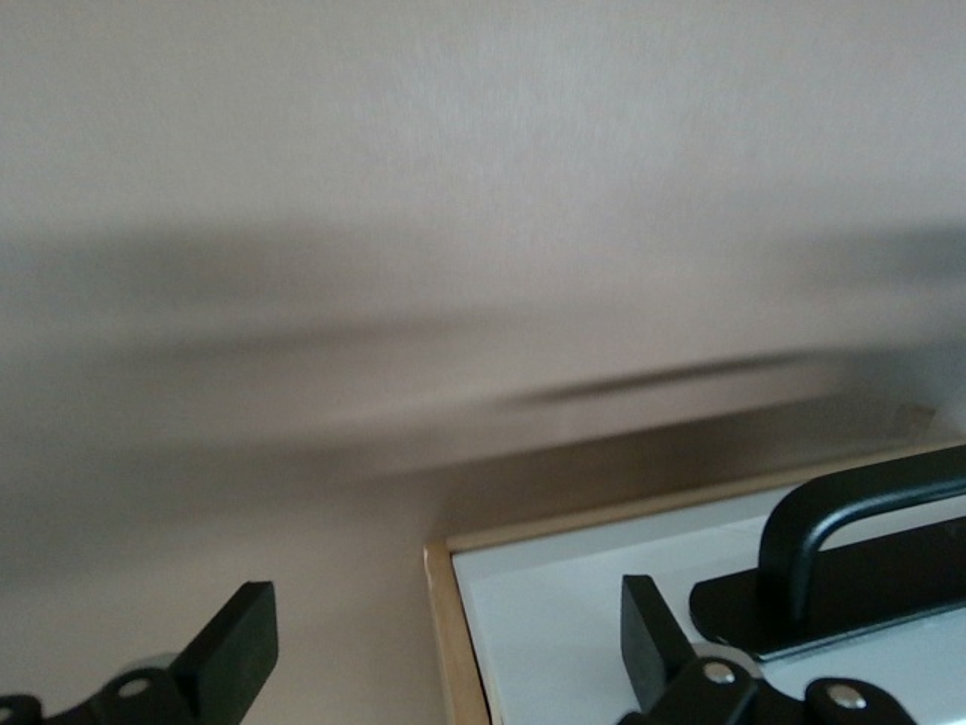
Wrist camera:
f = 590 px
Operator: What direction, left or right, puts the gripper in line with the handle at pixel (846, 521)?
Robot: The answer is right.
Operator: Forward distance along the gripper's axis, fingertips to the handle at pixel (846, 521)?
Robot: The handle at pixel (846, 521) is 5.4 cm ahead.
